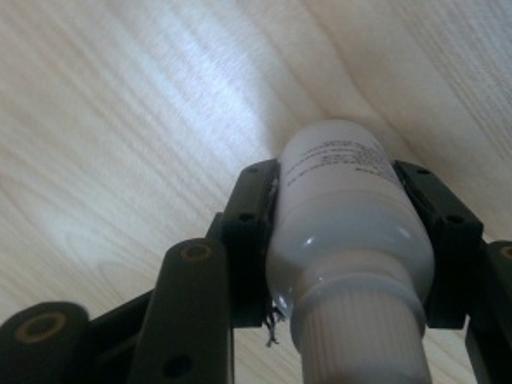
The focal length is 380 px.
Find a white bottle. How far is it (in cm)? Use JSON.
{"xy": [349, 228], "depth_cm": 6.7}
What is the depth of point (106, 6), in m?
0.103
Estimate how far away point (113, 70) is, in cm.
11.0
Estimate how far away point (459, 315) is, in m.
0.077
